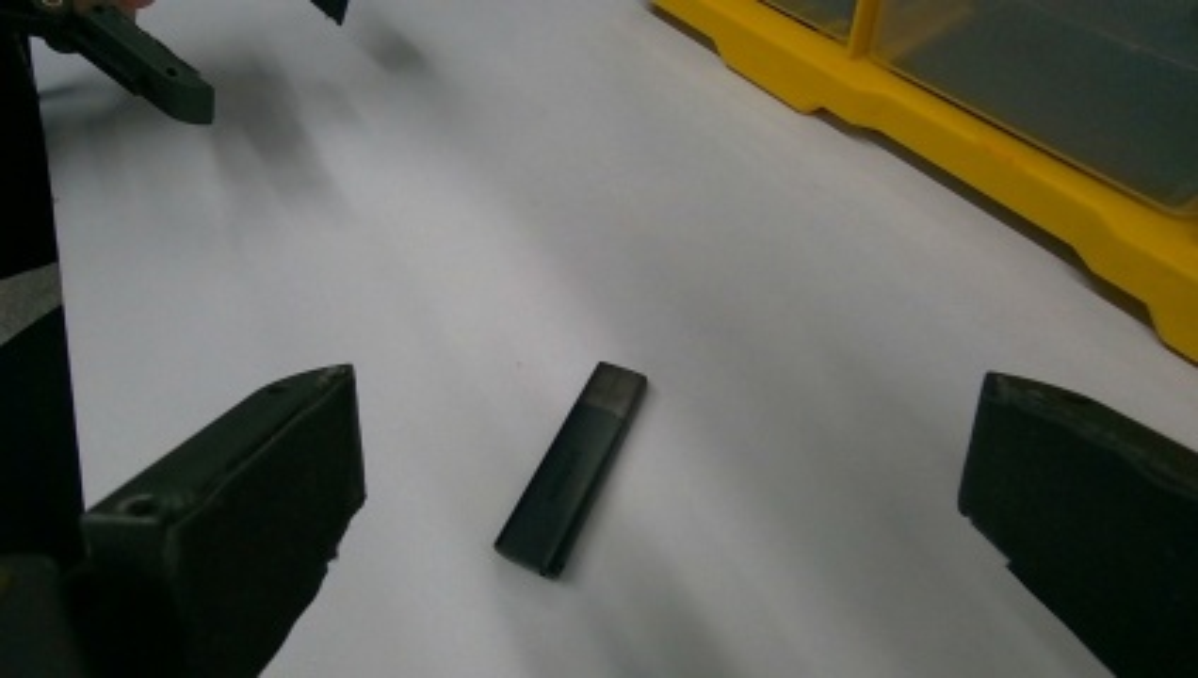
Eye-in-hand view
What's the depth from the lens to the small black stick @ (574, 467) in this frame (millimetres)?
That's 164mm.
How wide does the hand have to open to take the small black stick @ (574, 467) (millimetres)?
The small black stick @ (574, 467): about 16mm.
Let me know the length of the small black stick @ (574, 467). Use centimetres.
Estimated 6.1cm.
